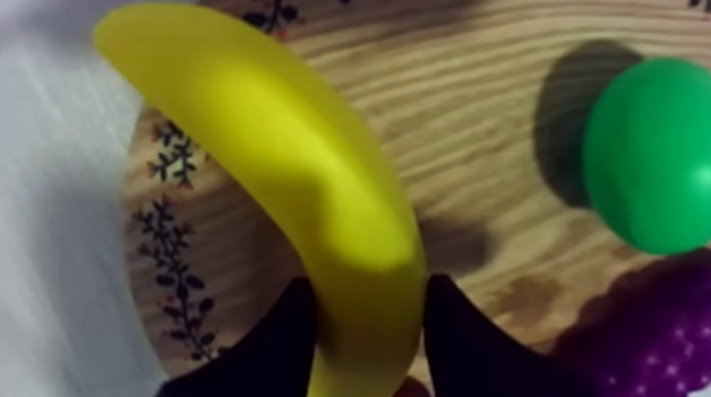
closer to camera: the point at (662, 167) or the board at pixel (470, 127)? Answer: Between the board at pixel (470, 127) and the point at (662, 167), the nearer to the camera turns out to be the point at (662, 167).
What's the camera's distance to the banana at pixel (290, 172)? Answer: The banana at pixel (290, 172) appears at a camera distance of 0.099 m.
How far off is the point at (37, 97) from whoever took this picture? Answer: The distance between the lens and the point at (37, 97) is 0.132 m.
Could you check if the point at (259, 118) is closer to the camera than 0.05 m? Answer: no
Please tell me the depth of the point at (510, 188) as seen from the camera. Answer: The camera sees the point at (510, 188) at a depth of 0.162 m.
How far are the pear at pixel (662, 155) and the board at pixel (470, 127) from each other? Answer: The pear at pixel (662, 155) and the board at pixel (470, 127) are 0.069 m apart.
